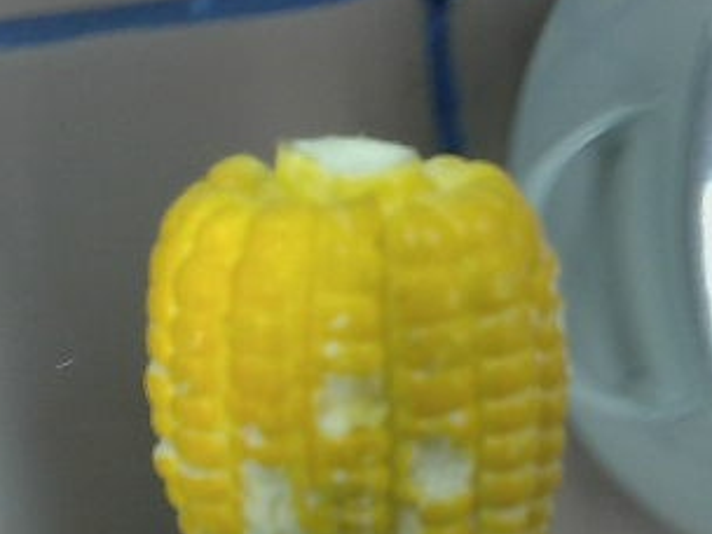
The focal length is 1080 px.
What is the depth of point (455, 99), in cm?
36.6
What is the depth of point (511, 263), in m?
0.118
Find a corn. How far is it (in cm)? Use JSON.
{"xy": [359, 338], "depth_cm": 11.0}
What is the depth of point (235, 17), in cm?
35.8
